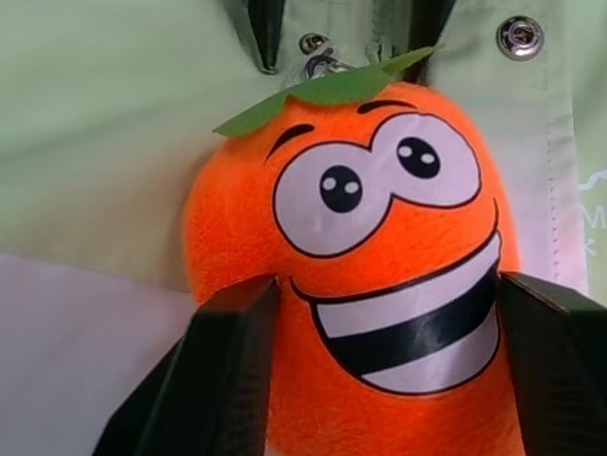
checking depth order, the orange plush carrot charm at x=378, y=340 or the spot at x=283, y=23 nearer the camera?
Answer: Of the orange plush carrot charm at x=378, y=340 and the spot at x=283, y=23, nearest the camera position is the orange plush carrot charm at x=378, y=340.
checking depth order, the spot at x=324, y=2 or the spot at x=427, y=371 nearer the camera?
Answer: Of the spot at x=324, y=2 and the spot at x=427, y=371, nearest the camera position is the spot at x=427, y=371.
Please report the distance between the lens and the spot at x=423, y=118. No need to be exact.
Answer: The distance between the lens and the spot at x=423, y=118 is 10 centimeters.
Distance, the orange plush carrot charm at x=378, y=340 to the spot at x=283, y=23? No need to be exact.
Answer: The distance from the orange plush carrot charm at x=378, y=340 to the spot at x=283, y=23 is 10 centimeters.
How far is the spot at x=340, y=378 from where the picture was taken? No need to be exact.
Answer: Along the camera's viewing axis, the spot at x=340, y=378 is 9 centimeters out.
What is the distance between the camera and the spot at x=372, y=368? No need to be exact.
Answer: The spot at x=372, y=368 is at a depth of 9 centimeters.
